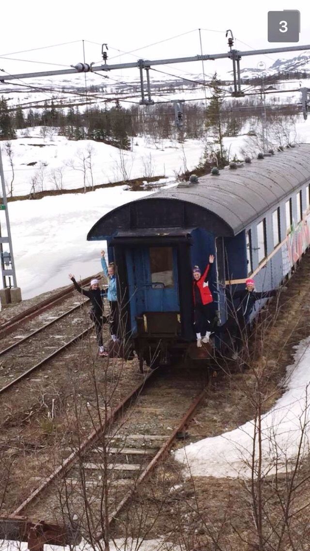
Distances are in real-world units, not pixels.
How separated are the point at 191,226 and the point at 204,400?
9.28 ft

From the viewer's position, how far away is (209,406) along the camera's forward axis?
10703 mm

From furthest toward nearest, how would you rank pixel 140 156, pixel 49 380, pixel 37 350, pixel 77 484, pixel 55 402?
1. pixel 140 156
2. pixel 37 350
3. pixel 49 380
4. pixel 55 402
5. pixel 77 484

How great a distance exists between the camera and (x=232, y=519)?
6965 millimetres

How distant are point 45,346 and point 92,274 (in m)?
13.0

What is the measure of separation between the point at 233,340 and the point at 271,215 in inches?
145

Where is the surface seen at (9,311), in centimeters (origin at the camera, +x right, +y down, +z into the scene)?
(-449, 110, 2094)

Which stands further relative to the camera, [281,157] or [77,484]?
[281,157]

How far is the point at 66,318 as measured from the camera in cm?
1828

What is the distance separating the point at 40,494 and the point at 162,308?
4315 mm

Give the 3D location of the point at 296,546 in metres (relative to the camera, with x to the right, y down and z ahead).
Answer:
(1.13, 2.17, 5.43)

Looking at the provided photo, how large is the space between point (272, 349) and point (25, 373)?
4.79 meters

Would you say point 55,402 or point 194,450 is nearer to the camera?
point 194,450

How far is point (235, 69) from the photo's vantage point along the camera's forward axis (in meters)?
17.7

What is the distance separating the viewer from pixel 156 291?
11352 mm

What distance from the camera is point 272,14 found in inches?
601

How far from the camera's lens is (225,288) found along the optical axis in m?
10.6

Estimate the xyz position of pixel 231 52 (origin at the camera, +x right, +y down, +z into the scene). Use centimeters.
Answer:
(188, -549, 1675)

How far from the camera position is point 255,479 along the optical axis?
7.67 m

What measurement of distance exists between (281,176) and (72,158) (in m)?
60.3

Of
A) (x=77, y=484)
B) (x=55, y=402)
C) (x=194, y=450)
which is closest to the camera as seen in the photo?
(x=77, y=484)

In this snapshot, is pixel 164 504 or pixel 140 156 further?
pixel 140 156

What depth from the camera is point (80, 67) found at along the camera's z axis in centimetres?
1622
